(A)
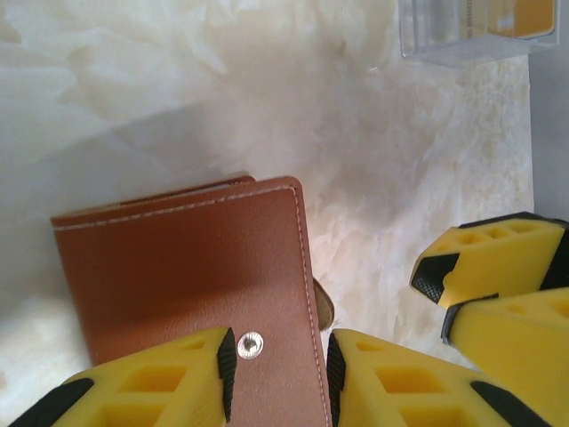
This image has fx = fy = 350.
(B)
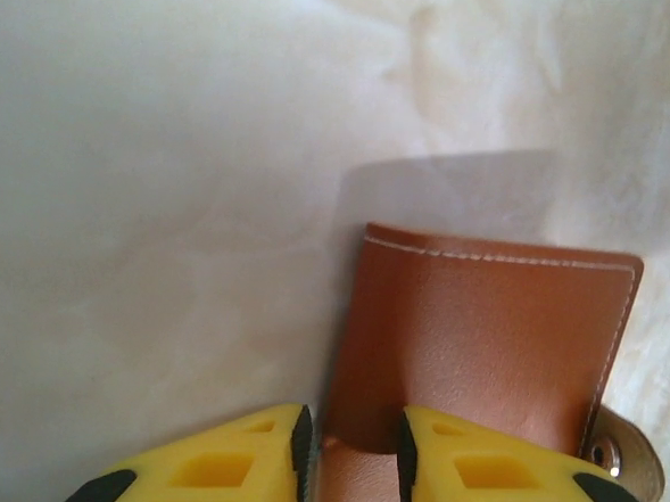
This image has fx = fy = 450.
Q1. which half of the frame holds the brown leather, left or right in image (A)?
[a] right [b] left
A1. [b]

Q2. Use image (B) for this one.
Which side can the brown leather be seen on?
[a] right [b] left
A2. [a]

